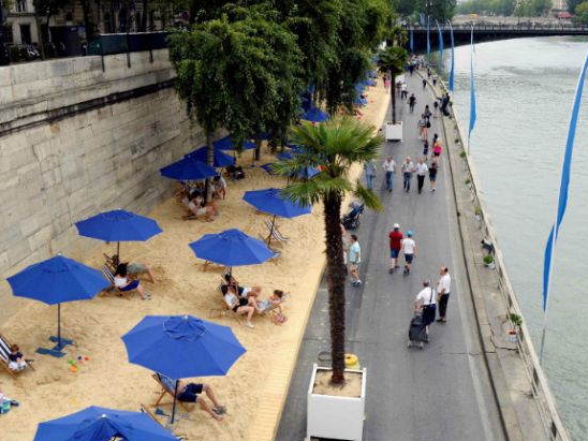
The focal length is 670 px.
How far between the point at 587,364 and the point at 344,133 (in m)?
10.5

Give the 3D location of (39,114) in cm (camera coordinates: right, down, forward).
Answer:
(-632, -264, 1694)

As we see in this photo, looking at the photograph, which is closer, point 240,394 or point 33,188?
point 240,394

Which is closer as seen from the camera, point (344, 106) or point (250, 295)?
point (250, 295)

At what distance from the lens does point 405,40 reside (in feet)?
209

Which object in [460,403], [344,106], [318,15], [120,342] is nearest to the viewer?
[460,403]

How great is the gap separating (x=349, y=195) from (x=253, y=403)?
1415 cm

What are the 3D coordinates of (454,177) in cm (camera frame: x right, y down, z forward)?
(717, -192, 2955)

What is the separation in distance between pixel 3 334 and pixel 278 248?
8439 mm

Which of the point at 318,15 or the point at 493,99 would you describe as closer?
the point at 318,15

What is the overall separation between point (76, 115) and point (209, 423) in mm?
10647

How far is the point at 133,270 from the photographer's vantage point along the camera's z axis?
17.4m

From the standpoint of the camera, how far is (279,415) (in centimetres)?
1204

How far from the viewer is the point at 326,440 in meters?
11.3

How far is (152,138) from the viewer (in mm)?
24076

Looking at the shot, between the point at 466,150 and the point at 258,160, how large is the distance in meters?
11.9

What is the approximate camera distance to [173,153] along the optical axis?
85.5 feet

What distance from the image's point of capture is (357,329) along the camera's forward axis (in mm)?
15271

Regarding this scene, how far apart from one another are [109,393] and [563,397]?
10.2 m

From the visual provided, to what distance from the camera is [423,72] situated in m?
75.8

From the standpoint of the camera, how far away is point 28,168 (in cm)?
1653

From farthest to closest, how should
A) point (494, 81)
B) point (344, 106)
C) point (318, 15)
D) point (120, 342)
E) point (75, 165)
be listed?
point (494, 81) → point (344, 106) → point (318, 15) → point (75, 165) → point (120, 342)

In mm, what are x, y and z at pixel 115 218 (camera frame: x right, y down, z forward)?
(-4460, -53, 16940)
